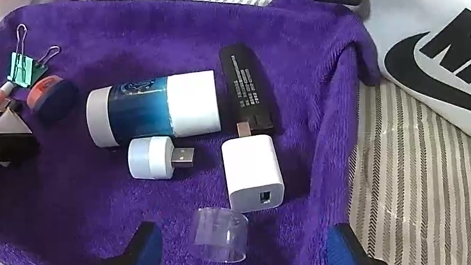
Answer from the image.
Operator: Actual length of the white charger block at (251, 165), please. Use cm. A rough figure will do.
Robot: ~4 cm
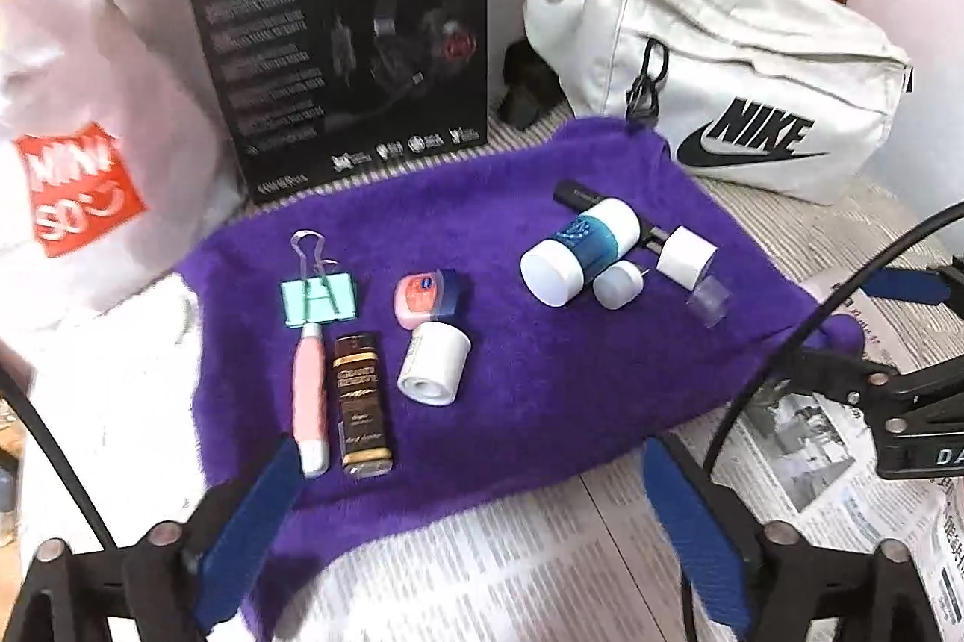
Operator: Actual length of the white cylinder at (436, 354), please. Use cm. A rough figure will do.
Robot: ~4 cm
